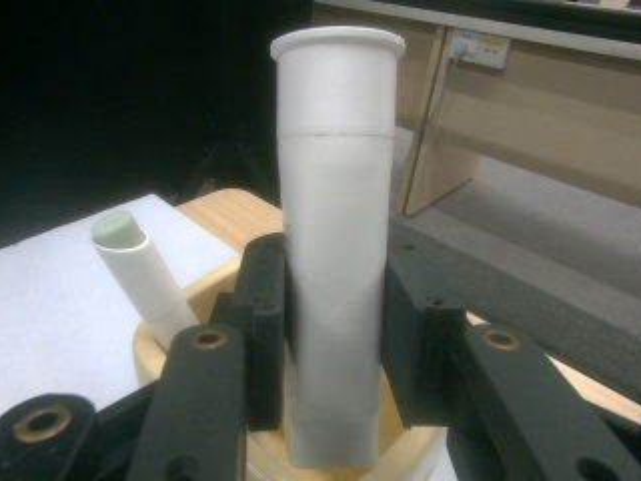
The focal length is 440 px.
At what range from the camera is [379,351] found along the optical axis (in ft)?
0.302

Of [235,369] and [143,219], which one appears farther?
[143,219]

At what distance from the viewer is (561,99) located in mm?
1271

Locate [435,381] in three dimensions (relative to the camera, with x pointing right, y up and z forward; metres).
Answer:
(0.020, -0.024, 0.077)

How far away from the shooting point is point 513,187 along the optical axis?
2.086 m

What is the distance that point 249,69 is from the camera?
3.817ft

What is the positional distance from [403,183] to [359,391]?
1.656 metres

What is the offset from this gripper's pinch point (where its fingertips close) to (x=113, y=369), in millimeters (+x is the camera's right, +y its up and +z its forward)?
(-119, -67, 127)

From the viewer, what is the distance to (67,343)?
0.824ft

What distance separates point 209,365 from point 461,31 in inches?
58.93

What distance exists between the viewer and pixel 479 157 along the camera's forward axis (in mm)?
2054

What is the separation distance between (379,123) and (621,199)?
146.8 cm

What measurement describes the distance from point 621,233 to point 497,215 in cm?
48.0

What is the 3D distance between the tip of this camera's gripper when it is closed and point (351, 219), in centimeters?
3.0

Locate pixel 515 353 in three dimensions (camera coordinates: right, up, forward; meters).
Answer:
(0.030, -0.017, 0.069)

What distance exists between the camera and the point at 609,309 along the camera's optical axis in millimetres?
1416

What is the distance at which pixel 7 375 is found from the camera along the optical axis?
0.228 m

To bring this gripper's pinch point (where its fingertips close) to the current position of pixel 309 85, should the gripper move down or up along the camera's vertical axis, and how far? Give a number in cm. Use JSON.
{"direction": "up", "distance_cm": 3.6}

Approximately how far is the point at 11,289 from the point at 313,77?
0.979ft

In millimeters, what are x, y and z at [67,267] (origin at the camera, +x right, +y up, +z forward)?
(-187, -20, 307)

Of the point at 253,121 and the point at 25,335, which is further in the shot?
the point at 253,121

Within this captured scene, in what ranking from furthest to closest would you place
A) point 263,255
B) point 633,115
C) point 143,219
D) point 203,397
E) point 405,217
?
point 405,217 → point 633,115 → point 143,219 → point 263,255 → point 203,397

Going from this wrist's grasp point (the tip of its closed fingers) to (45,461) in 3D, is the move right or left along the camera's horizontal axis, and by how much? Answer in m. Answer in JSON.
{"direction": "left", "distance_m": 0.033}

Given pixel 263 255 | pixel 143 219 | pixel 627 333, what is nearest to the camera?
pixel 263 255

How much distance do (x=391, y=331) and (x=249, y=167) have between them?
1249 mm

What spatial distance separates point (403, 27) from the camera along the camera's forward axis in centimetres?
145.7
